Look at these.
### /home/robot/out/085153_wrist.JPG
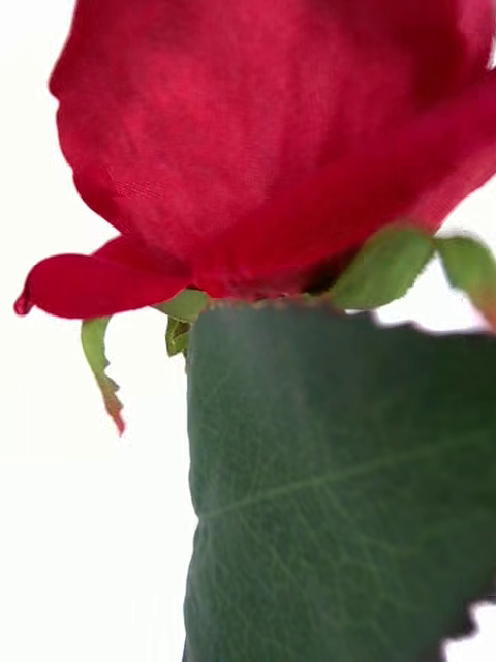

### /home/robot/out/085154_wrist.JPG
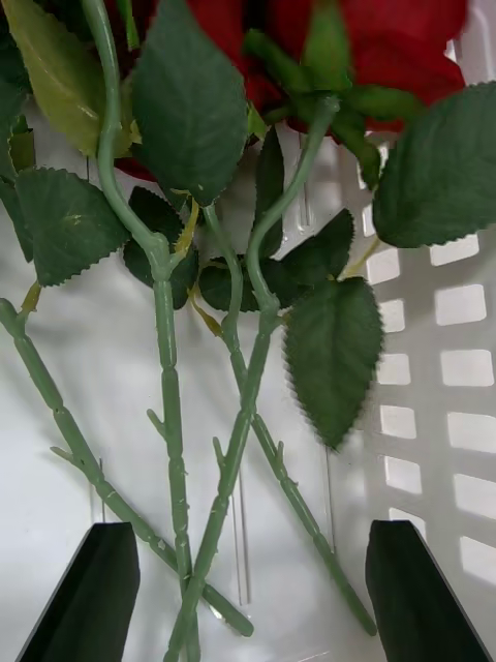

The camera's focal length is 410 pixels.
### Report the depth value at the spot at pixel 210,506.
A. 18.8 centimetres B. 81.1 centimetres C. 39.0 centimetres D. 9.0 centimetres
A. 18.8 centimetres

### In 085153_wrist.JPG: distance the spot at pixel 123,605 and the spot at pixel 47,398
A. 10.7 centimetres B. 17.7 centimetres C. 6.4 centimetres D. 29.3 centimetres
B. 17.7 centimetres

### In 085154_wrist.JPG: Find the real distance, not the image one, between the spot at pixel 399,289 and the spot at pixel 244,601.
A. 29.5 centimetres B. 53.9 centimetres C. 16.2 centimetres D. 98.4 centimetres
C. 16.2 centimetres

